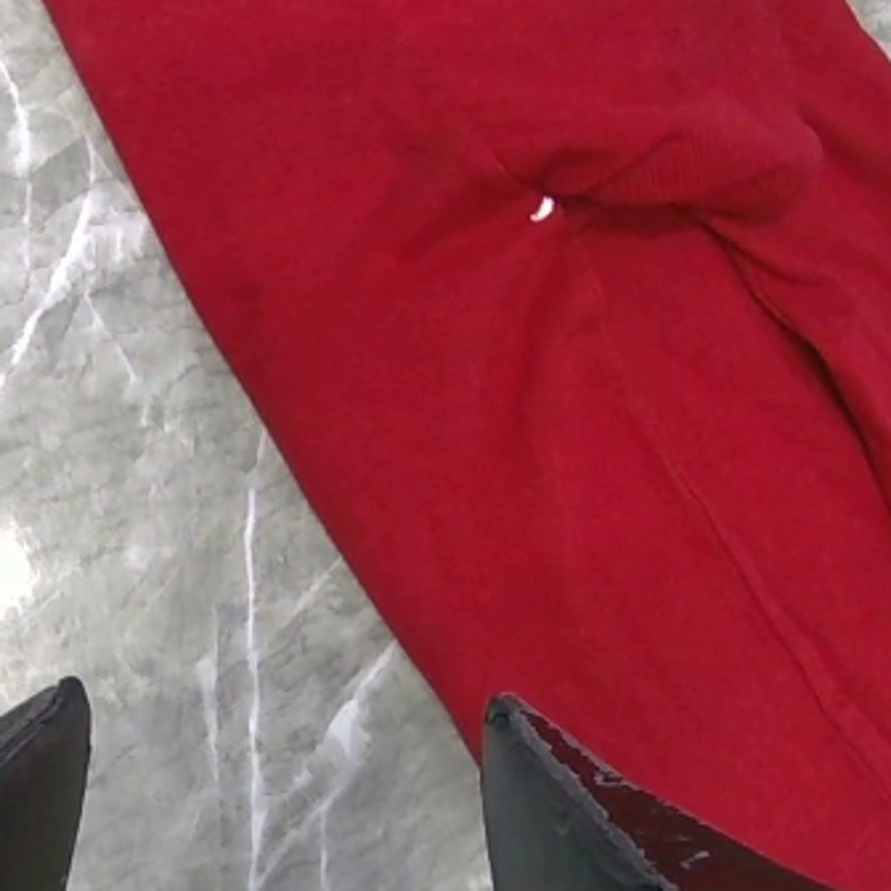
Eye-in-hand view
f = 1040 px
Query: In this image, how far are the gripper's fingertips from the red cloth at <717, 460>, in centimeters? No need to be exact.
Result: The red cloth at <717, 460> is 23 centimetres away.
